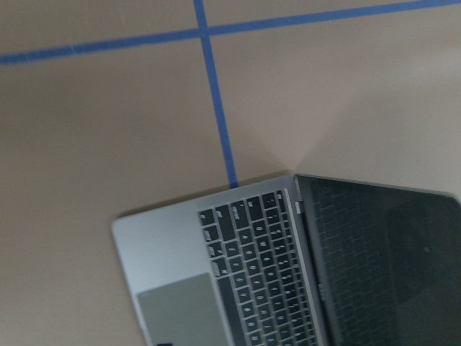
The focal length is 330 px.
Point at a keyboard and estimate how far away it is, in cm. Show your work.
Position in the image: (247, 232)
Endpoints: (217, 285), (299, 267)
Span in the image = √((299 - 217)² + (285 - 267)²) = 84 px
Physical span ≈ 10.1 cm
Depth = focal length · physical span / span in the image = 330 · 10.1 / 84 = 39.7 cm
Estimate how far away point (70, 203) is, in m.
0.36
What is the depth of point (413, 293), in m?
0.28
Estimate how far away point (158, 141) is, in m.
0.37
